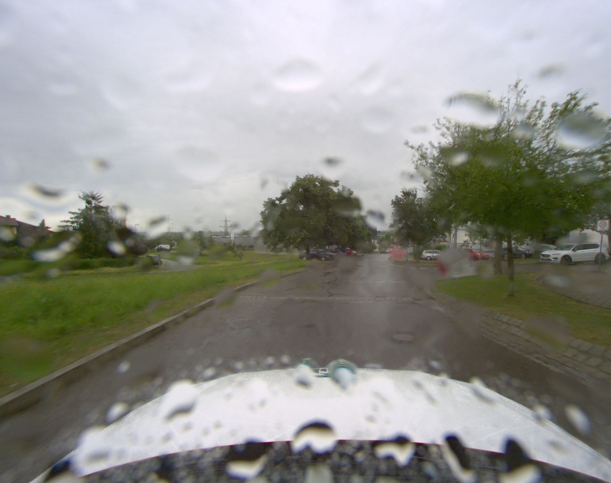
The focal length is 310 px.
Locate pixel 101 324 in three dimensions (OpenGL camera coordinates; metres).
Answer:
(-3.83, -1.54, -6.09)

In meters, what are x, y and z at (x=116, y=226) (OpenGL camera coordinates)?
(-38.32, 2.90, -66.36)

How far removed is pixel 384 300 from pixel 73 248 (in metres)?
60.4

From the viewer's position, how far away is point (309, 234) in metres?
29.1

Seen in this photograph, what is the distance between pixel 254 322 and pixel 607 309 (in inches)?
290

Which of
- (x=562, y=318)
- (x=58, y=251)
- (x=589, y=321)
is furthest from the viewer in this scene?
(x=58, y=251)

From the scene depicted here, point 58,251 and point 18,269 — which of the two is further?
point 58,251

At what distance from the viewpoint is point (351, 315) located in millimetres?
7397

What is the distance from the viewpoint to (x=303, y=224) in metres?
29.8

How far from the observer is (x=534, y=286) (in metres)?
9.43

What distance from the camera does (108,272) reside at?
50.8 metres

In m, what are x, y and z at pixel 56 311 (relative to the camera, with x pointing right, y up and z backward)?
(-4.68, -1.31, -6.16)

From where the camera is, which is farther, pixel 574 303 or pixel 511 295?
pixel 511 295

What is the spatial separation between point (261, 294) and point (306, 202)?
23.0m

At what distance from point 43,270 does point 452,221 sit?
2409 inches

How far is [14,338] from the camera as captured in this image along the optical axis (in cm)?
487

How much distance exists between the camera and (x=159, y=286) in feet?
34.7

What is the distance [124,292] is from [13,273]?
176ft

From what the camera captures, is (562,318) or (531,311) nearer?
(562,318)

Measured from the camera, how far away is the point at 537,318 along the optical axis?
224 inches

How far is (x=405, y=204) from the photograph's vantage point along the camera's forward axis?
29.1m

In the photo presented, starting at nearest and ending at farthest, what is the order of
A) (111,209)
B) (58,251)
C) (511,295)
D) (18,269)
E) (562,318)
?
(562,318), (511,295), (18,269), (58,251), (111,209)

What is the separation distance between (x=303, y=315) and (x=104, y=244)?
6148cm
